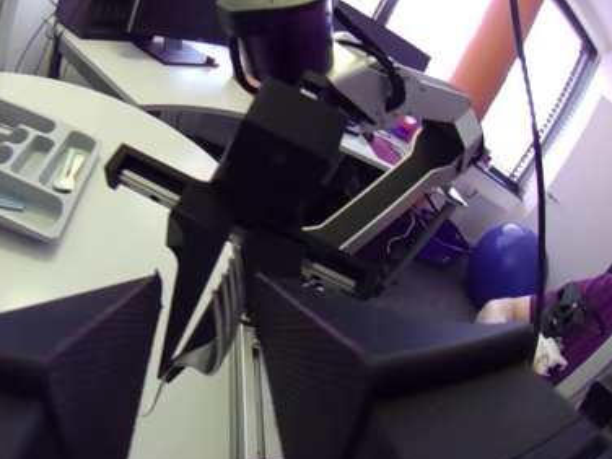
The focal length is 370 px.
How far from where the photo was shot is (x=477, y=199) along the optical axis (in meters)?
3.050

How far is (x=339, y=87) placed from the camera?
212mm

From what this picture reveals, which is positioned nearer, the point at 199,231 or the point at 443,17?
the point at 199,231

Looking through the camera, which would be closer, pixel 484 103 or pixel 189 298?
pixel 189 298

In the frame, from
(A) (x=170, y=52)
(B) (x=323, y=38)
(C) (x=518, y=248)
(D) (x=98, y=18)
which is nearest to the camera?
(B) (x=323, y=38)

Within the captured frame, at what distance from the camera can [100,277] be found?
0.437 m

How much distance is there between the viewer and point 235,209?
184mm

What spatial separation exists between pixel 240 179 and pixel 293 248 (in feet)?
0.147

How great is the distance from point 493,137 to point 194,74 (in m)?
2.918

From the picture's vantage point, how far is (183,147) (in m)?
0.802

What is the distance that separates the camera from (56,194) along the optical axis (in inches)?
17.37

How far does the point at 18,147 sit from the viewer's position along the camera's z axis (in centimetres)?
44.4

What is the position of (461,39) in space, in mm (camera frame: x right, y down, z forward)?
(1315, -1386, 2453)

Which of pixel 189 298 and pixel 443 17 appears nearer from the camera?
pixel 189 298

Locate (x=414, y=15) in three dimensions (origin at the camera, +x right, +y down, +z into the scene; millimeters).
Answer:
(908, -1521, 2356)

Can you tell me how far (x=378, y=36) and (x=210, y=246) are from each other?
73.03 inches

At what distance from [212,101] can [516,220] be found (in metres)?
3.223

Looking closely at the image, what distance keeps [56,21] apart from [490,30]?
250.1cm

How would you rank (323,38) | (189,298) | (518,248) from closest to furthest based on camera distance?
(189,298) < (323,38) < (518,248)

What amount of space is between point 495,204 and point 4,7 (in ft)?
11.693

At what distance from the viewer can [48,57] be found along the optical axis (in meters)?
1.121

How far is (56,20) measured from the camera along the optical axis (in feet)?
3.234

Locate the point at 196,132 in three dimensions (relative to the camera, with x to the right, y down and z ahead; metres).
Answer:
(-0.623, -0.558, 2.001)
